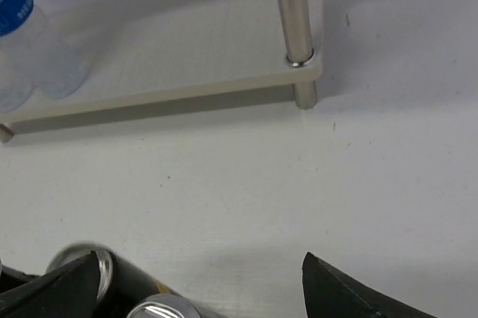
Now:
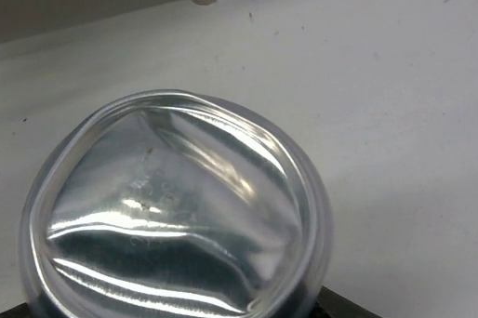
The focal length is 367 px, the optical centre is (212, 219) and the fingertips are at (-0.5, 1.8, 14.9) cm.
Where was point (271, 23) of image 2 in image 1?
[347, 135]
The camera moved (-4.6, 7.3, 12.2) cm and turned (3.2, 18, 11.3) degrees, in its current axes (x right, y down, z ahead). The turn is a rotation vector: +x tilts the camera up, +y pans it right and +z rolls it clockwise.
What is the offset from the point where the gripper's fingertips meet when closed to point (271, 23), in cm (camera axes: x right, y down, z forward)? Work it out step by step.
Same point in image 1: (347, 135)
Lens distortion: small
With the camera's turn undone = (347, 135) rotated by (-3.2, -18, -11.3) degrees = (210, 148)
Disparity in y = 148 − 23 = 125 px
Pixels from centre = 148 − 219 = -71 px
Depth = (focal length × move down − pixels from centre × move ahead) ÷ disparity = (367 × 7.3 − (-71) × 12.2) ÷ 125 = (2679.1 − (-866.2)) ÷ 125 = 3545.3 ÷ 125 = 28.4 cm
Right of the camera = (x − centre x) × depth ÷ focal length = (271 − 212) × 28.4 ÷ 367 = 4.6 cm
Down from the camera = (y − centre y) × depth ÷ focal length = (23 − 219) × 28.4 ÷ 367 = -15.2 cm
From the fingertips = (right, down, depth) − fingertips = (4.6, -15.2, 28.4) − (-0.5, 1.8, 14.9) = (5.1, -17.0, 13.5) cm
Is that point where the fingertips would close? no
